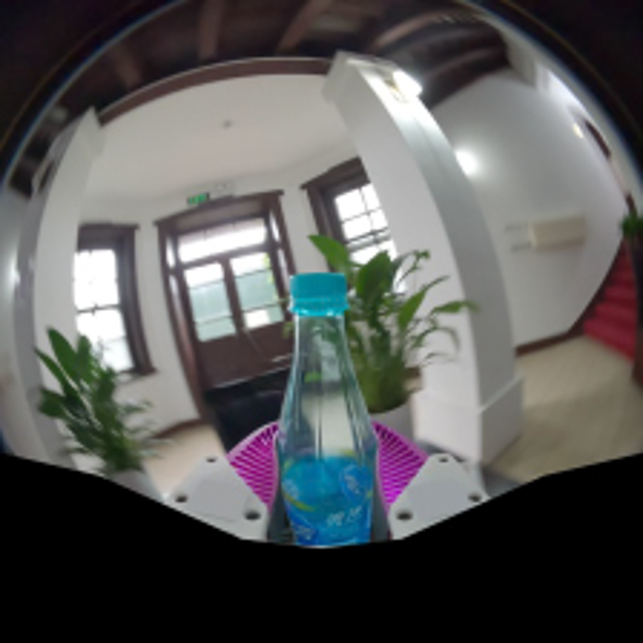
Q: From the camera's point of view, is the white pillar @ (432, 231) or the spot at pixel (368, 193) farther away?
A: The spot at pixel (368, 193)
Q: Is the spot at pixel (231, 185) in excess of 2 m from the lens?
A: Yes
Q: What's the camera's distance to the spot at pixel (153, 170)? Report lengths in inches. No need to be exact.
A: About 84 in
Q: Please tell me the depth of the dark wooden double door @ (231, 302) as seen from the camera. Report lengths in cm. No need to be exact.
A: About 351 cm
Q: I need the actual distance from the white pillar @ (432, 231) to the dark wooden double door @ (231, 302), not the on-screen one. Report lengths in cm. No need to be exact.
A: About 309 cm
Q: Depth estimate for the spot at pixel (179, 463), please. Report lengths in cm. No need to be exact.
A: About 190 cm
